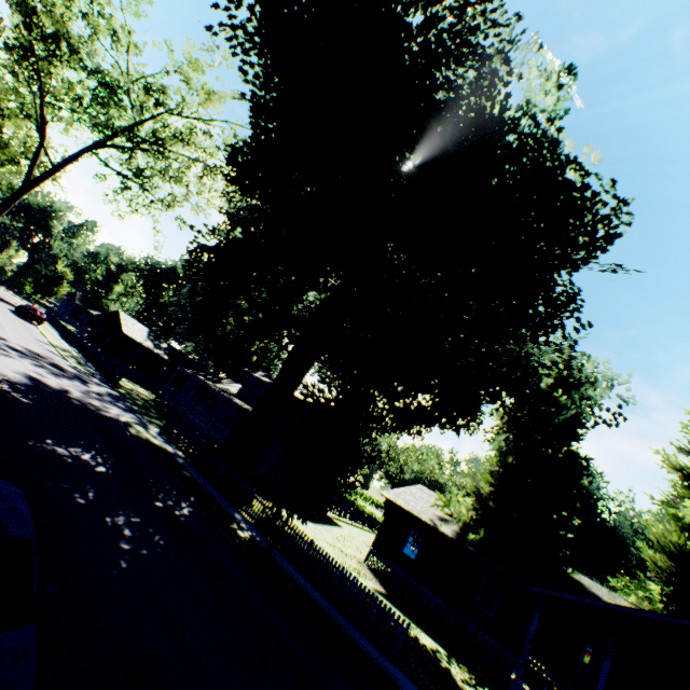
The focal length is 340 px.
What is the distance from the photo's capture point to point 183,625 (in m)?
7.44

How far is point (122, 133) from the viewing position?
75.2ft

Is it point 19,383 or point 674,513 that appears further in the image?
point 674,513

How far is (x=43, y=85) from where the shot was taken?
24.8m

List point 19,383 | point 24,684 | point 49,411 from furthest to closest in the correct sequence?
point 19,383, point 49,411, point 24,684

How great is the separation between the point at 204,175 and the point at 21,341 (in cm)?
1895

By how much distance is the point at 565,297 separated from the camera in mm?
14930

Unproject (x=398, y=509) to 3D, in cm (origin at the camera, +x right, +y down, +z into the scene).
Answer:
(380, 1171, 2456)

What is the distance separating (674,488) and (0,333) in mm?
52581

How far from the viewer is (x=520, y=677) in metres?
15.2

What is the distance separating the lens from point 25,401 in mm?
14547

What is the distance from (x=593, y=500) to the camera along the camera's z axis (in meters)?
73.8

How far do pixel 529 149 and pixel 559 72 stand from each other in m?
4.61

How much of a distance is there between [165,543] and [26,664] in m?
7.14

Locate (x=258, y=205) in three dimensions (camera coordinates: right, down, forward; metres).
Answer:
(-5.88, -9.46, 23.38)

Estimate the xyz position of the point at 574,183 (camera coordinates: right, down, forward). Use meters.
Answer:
(9.97, -7.02, 15.02)

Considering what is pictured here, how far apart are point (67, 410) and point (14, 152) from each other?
823 inches

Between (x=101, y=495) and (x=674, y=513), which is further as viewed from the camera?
(x=674, y=513)

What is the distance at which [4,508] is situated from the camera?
4859mm

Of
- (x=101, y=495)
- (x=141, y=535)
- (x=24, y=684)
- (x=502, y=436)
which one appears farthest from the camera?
(x=502, y=436)

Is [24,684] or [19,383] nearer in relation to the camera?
[24,684]

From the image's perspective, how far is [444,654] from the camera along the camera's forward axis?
15562 millimetres

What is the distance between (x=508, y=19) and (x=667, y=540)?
3394 cm
